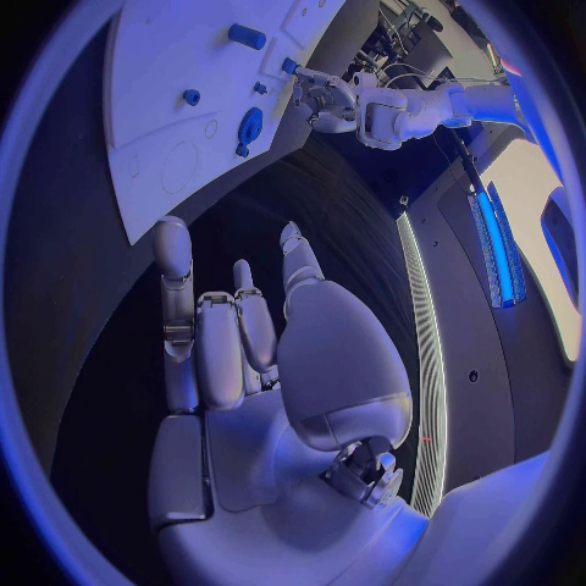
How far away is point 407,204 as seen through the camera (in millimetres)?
2638

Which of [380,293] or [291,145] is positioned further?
[380,293]

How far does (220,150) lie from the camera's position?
0.226 metres

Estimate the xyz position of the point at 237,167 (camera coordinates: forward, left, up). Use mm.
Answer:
(339, 122, 238)

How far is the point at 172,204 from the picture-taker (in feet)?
0.657

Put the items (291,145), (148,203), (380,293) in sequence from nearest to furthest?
(148,203) → (291,145) → (380,293)

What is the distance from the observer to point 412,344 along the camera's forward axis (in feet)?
4.777

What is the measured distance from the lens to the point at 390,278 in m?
1.617

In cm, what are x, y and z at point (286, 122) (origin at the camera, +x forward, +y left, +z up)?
(38.8, 0.7, 40.2)

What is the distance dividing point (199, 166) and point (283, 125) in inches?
12.70

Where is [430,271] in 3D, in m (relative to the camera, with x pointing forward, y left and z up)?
(1.847, -2.044, 0.242)

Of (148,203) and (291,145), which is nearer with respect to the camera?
(148,203)

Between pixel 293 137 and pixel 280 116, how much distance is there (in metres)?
0.259

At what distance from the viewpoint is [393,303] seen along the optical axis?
147.6cm

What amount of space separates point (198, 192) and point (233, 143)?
0.098m

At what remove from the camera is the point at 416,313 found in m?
1.767

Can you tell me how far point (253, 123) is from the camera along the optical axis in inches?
9.17

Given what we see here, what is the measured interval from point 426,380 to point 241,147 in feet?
6.761

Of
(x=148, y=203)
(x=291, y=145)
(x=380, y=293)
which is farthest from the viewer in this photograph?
(x=380, y=293)

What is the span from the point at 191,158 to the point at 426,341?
2296 mm

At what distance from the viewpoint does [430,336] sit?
4.986 ft

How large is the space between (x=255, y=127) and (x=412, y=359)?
191.8 centimetres
